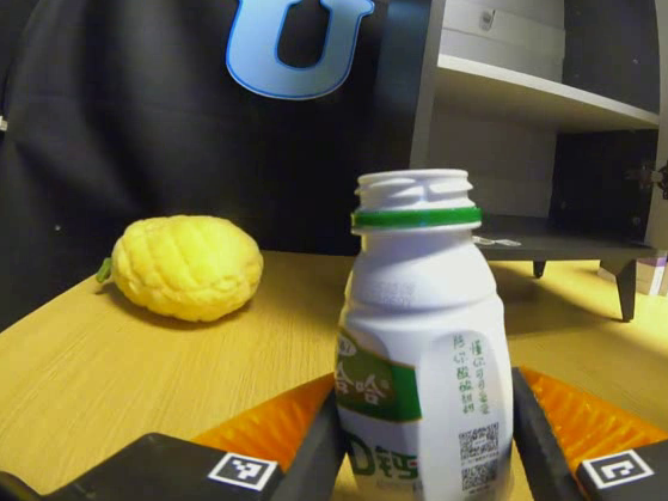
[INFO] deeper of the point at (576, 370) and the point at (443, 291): The point at (576, 370)
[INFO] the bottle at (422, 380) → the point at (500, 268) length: 28.1 inches
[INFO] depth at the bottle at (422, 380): 3.8 inches
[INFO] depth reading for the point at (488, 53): 21.5 inches
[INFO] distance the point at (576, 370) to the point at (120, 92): 37.4 inches
